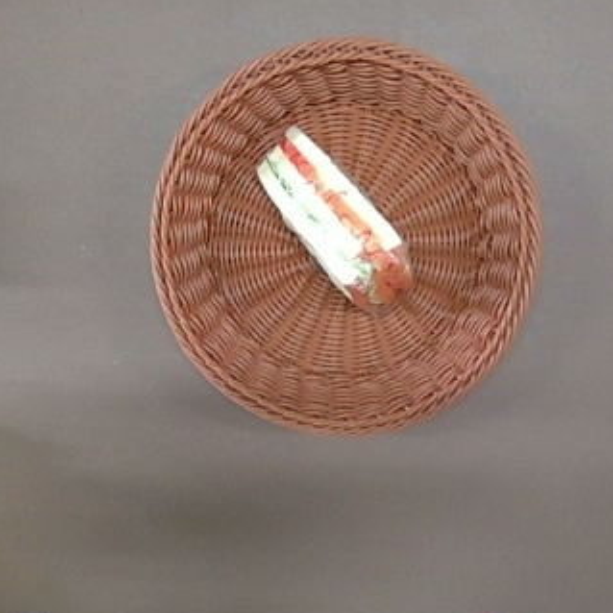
Input: In the sentence 'the sandwich is ___ than the round reddish-brown basket at 233,333', which word makes the sentence false, bigger or smaller?
[A] bigger [B] smaller
Output: [A] bigger
Input: If a gripper is opened to exactly fit the round reddish-brown basket at 233,333 and then used on the sandwich, would the opening be too wide or too narrow?
[A] too narrow [B] too wide
Output: [B] too wide
